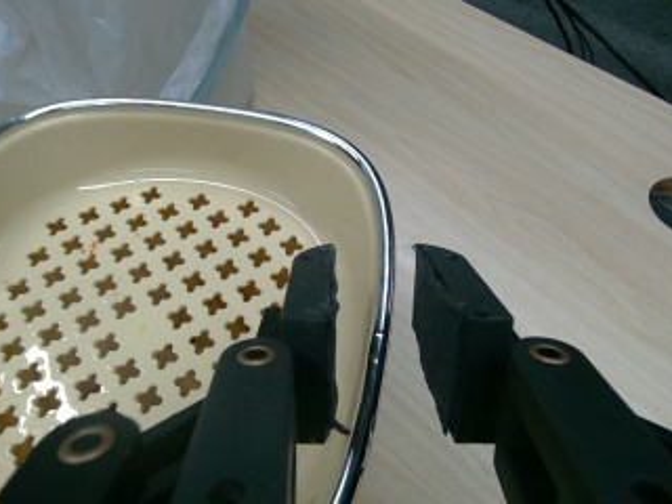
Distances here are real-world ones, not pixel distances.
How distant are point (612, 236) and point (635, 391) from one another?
0.095 metres

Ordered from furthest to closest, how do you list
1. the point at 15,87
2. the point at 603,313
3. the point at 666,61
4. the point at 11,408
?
1. the point at 666,61
2. the point at 603,313
3. the point at 15,87
4. the point at 11,408

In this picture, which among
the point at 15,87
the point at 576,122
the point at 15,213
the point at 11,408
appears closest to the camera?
the point at 11,408

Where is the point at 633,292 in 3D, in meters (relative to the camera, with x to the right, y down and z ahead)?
(0.168, 0.023, 0.257)

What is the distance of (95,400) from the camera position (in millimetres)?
118

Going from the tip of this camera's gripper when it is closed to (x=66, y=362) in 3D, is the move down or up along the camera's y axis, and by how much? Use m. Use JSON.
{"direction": "down", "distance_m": 0.024}

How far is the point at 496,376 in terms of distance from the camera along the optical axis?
0.247 ft

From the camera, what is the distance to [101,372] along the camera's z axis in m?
0.124

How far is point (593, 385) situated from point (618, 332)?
21.9cm

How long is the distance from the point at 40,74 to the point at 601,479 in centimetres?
22.1

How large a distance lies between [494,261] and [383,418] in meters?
0.113

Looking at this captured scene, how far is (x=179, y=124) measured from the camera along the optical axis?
0.161 metres

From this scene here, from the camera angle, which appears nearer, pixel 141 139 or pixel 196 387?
pixel 196 387

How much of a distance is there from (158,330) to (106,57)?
5.13 inches

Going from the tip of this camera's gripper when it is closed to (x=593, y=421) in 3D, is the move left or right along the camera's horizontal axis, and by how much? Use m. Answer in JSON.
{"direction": "right", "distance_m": 0.023}

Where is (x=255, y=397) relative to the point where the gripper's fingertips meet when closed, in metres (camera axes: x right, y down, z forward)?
(-0.020, 0.013, -0.051)

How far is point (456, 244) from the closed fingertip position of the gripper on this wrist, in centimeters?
17.5

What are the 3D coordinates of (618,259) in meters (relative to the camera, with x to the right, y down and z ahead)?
(0.167, 0.004, 0.269)

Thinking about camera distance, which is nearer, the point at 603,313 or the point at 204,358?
the point at 204,358

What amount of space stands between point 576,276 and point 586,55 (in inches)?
54.34

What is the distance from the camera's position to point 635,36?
4.575 feet

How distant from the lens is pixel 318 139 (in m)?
0.147

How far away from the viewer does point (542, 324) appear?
24.8 centimetres

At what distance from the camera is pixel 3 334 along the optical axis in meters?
0.130

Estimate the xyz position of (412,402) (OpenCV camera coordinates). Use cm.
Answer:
(3.8, 7.5, 22.7)

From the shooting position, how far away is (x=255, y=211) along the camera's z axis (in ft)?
0.555

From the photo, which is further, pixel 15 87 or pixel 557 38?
pixel 557 38
